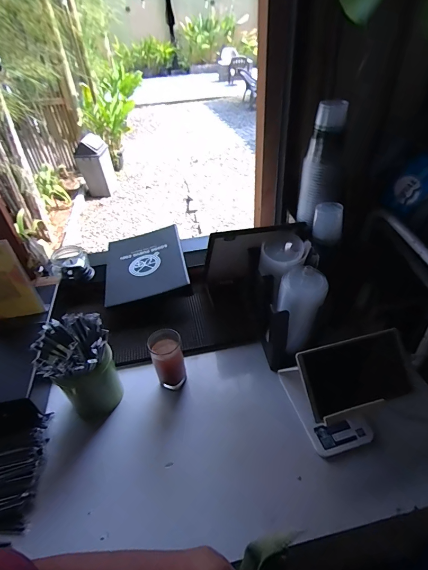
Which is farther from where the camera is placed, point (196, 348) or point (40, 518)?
point (196, 348)

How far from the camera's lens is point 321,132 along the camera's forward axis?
671 millimetres

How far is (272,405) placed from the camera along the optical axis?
68.1cm

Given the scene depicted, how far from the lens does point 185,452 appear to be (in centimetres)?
61.8

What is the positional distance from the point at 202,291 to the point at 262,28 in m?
0.60

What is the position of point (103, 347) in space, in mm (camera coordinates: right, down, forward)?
(-204, 116, 590)

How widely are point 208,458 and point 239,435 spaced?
75 millimetres

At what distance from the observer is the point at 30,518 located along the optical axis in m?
0.54

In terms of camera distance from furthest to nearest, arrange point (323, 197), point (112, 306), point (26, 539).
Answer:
1. point (112, 306)
2. point (323, 197)
3. point (26, 539)

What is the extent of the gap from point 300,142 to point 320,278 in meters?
0.35

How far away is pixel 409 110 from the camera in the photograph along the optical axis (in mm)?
811

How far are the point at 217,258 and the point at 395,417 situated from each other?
50.6 centimetres

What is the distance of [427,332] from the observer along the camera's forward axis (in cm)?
68.0

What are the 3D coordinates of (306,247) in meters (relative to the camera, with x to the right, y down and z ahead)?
(0.199, -0.081, 0.697)

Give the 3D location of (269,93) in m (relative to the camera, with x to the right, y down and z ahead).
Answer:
(0.126, -0.431, 0.740)

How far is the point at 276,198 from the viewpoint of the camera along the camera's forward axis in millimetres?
891

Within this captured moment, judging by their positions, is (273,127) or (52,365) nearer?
(52,365)

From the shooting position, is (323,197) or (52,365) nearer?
(52,365)

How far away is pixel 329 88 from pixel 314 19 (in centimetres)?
12.4

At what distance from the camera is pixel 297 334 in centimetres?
68.7

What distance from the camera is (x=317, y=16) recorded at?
2.068 feet

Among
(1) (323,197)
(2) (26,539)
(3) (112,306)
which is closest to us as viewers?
(2) (26,539)

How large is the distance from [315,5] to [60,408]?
0.95 meters
